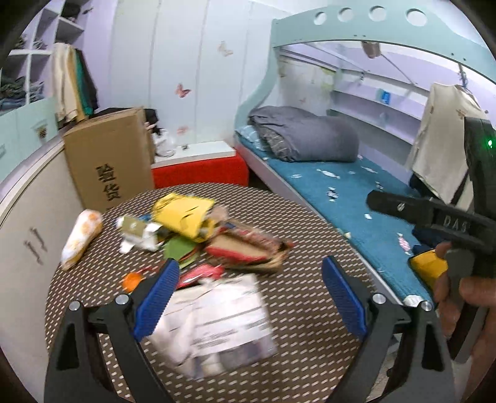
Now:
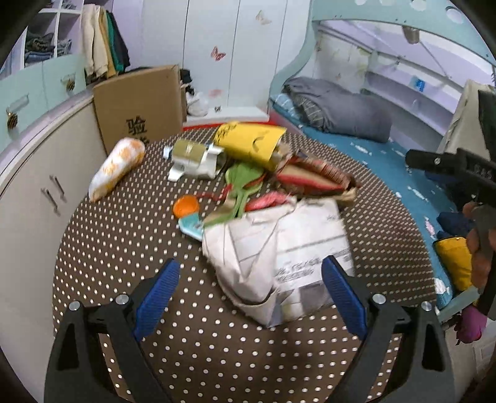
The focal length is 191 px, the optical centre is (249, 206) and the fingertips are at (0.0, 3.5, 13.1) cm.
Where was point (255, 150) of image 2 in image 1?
[182, 229]
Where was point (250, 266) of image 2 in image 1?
[173, 337]
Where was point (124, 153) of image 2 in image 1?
[84, 228]
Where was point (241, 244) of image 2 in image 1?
[167, 319]
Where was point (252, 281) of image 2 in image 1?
[172, 349]
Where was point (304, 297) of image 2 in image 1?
[222, 359]
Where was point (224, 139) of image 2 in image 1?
[159, 217]
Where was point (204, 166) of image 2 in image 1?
[147, 241]
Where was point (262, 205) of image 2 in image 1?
[188, 283]
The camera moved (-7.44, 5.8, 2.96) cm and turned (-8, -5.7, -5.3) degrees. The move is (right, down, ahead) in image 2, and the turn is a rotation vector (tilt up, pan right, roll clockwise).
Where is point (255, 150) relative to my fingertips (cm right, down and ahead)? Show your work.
In image 1: (182, 229)
Lens distortion: small
Corrected for the turn = (182, 229) rotated by (8, 5.7, 5.3) degrees = (202, 197)
Parallax in x = 202 - 255 = -53 px
Pixels from centre = 202 - 249 = -47 px
Depth = (focal length * move right - pixels from centre * move ahead) / parallax = (191 * (-7.44) - (-47) * 2.96) / (-53) = (-1421.04 - (-139.12)) / (-53) = -1281.92 / (-53) = 24.2 cm
Right of the camera ≈ 0.8 cm
Down from the camera ≈ -7.3 cm
From the fingertips = (right, down, depth) - fingertips = (0.8, -7.3, 24.2) - (0.0, 3.5, 13.1) = (0.8, -10.8, 11.1) cm
Would the fingertips close on that exact spot? no
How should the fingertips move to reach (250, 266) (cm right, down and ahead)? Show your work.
In image 1: (173, 337)
Lens distortion: too large to triangulate
Estimated depth ≈ 15.0 cm
Right of the camera = (x - centre x) * depth / focal length = (250 - 249) * 15.0 / 191 = 0.1 cm
Down from the camera = (y - centre y) * depth / focal length = (266 - 206) * 15.0 / 191 = 4.7 cm
From the fingertips = (right, down, depth) - fingertips = (0.1, 4.7, 15.0) - (0.0, 3.5, 13.1) = (0.1, 1.2, 1.9) cm
Would the fingertips close on that exact spot? no
